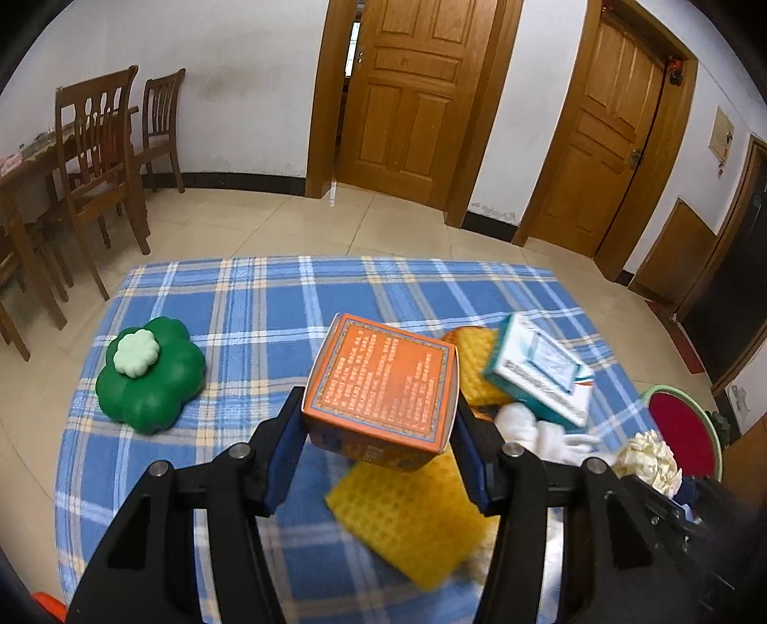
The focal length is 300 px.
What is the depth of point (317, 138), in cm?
144.8
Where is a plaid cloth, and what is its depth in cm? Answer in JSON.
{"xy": [259, 317], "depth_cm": 24.0}
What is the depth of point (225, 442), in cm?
15.9
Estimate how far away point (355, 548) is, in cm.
12.9
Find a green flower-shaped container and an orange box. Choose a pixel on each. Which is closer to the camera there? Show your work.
Green flower-shaped container: pixel (147, 402), depth ≈ 14.0 cm
Orange box: pixel (382, 386), depth ≈ 9.7 cm
Depths: 9.7 < 14.0
Answer: orange box
